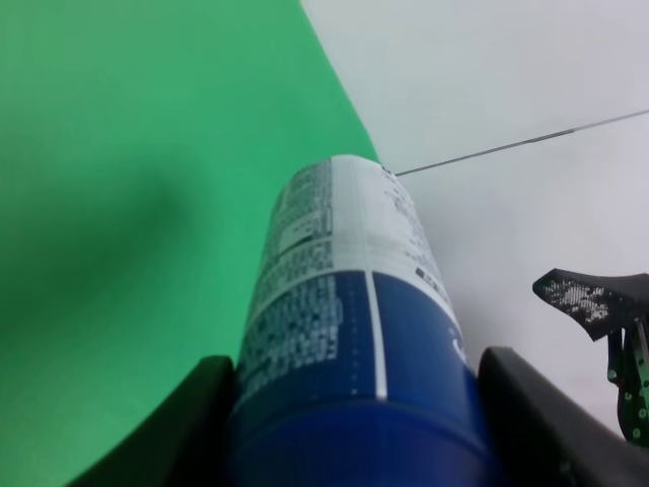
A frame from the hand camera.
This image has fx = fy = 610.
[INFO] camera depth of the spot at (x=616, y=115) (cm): 52
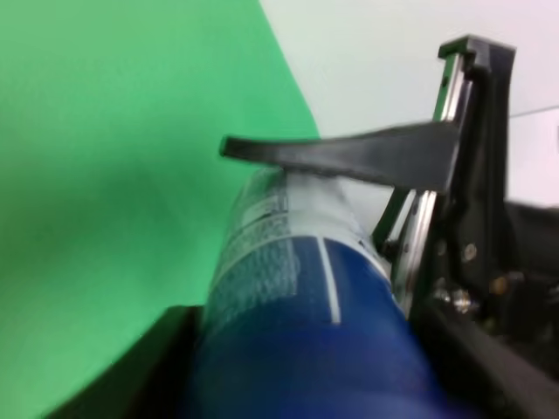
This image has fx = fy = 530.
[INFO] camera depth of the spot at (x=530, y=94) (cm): 55
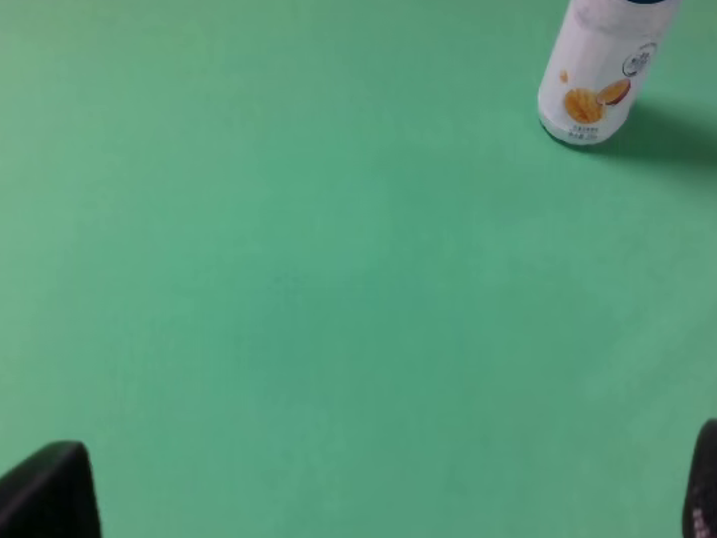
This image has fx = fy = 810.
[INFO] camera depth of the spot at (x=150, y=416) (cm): 36
